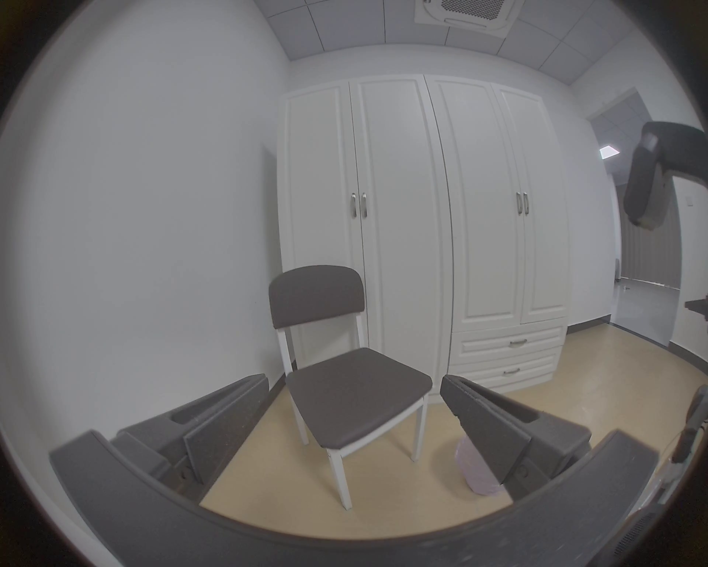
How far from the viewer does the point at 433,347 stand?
85.9cm

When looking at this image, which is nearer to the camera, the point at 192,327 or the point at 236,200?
the point at 192,327

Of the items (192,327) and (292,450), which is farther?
(292,450)

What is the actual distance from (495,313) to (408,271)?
1.625 ft

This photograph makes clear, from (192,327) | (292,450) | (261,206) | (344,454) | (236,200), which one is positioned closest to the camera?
(344,454)

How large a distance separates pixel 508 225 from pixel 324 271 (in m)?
0.865

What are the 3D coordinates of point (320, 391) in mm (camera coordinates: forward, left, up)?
(525, 99, -320)

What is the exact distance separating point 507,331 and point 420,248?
63.5 cm

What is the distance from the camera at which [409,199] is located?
30.30 inches

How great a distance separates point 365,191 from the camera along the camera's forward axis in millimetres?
788

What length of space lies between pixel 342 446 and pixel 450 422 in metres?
0.743

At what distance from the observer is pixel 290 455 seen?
64.5 centimetres

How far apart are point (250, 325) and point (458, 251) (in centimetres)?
107.9

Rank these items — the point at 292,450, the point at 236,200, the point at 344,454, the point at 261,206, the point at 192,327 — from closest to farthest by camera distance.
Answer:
1. the point at 344,454
2. the point at 192,327
3. the point at 292,450
4. the point at 236,200
5. the point at 261,206

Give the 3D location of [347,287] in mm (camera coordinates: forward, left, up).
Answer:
(775, 23, -13)

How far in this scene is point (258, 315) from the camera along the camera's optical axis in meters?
0.995

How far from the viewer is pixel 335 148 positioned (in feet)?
2.533

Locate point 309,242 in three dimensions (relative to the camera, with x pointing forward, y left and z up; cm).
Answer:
(85.7, 20.3, 19.2)

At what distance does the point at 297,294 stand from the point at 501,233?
92.7 centimetres

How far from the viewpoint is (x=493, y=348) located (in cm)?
81.7

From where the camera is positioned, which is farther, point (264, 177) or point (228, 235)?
point (264, 177)

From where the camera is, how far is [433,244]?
788mm

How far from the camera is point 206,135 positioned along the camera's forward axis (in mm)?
572
